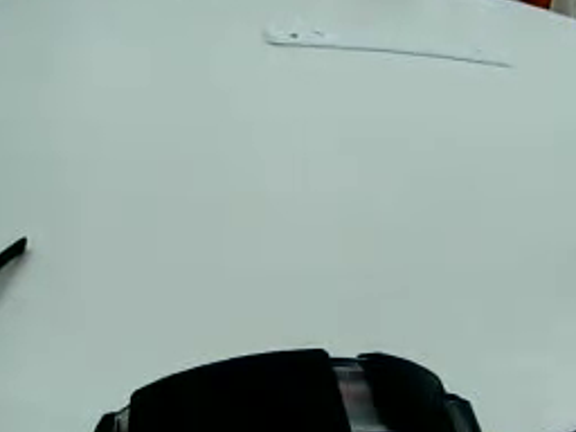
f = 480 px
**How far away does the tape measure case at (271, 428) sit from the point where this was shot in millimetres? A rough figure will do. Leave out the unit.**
72

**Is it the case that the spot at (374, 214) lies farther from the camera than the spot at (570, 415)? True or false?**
True

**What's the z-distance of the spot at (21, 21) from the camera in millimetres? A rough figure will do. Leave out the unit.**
492

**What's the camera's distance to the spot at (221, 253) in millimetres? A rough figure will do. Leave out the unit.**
216

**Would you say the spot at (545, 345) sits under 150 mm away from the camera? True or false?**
False

